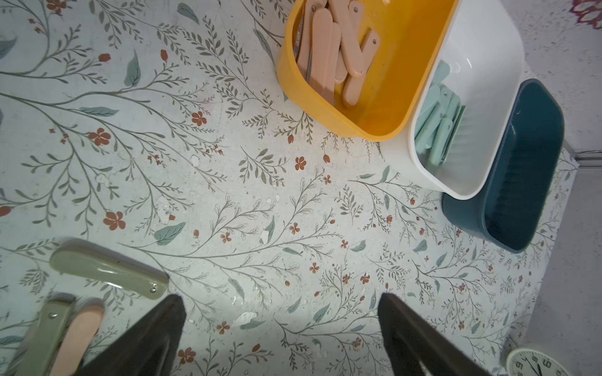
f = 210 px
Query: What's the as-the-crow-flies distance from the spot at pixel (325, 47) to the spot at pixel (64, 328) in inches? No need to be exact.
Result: 15
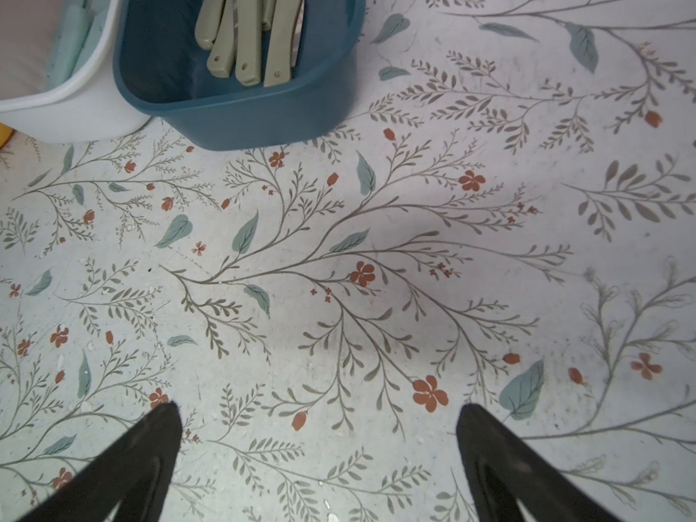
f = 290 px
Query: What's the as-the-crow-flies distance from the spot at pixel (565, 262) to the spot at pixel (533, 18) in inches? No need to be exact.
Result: 7
